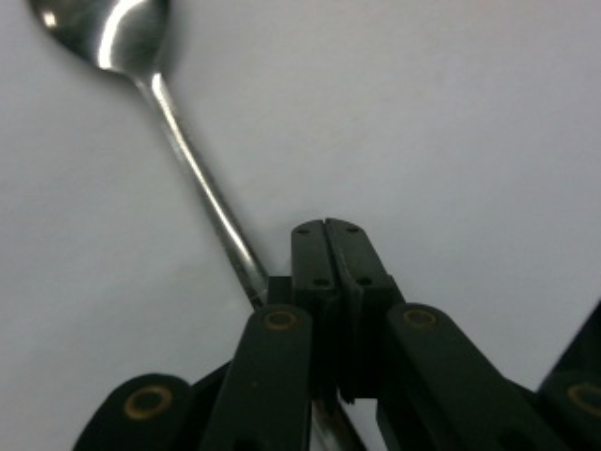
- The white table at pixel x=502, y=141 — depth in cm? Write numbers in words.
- twelve centimetres
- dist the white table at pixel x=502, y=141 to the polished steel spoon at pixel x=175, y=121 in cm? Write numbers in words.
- ten centimetres
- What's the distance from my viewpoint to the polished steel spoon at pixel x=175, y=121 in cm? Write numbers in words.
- eleven centimetres
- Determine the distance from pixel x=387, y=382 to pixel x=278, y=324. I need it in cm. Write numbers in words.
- two centimetres
